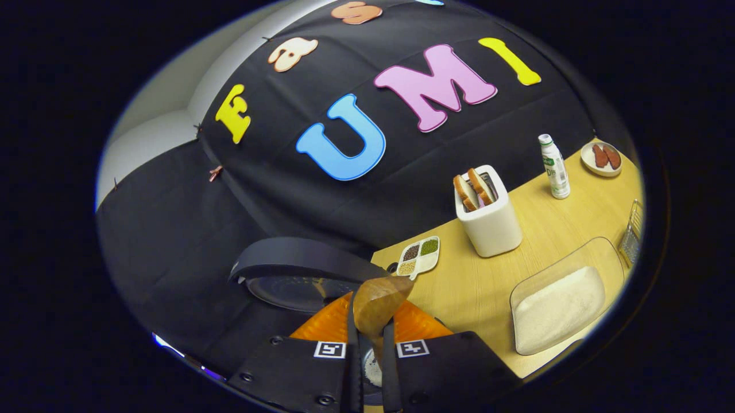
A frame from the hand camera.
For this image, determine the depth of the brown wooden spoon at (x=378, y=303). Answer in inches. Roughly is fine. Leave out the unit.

3

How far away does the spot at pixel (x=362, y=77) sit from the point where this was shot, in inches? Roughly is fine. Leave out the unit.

20

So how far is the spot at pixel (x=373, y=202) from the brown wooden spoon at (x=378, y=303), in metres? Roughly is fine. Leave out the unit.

0.66

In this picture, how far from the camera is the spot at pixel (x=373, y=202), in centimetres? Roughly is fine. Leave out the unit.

73

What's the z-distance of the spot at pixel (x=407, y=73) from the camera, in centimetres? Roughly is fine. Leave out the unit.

46

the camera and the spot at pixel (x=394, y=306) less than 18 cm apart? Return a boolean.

true

